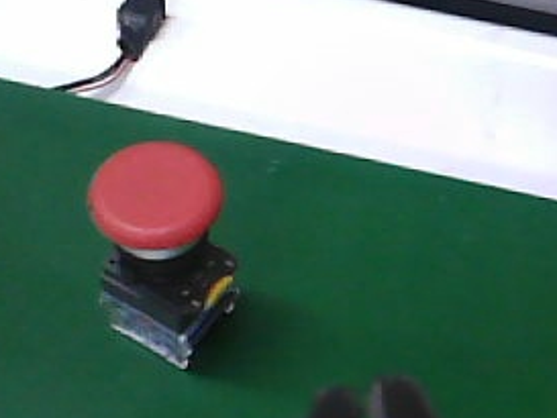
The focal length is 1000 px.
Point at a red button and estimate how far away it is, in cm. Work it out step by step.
Location: (154, 192)
Endpoints: (88, 195), (223, 195)
Size in pixels = 223 - 88 = 135 px
Actual size: about 3.8 cm
Distance from the camera = focal length * actual size / size in pixels = 1000 * 3.8 / 135 = 28.1 cm
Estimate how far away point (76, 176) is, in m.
0.379
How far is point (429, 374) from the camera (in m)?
0.342
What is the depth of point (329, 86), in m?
0.517
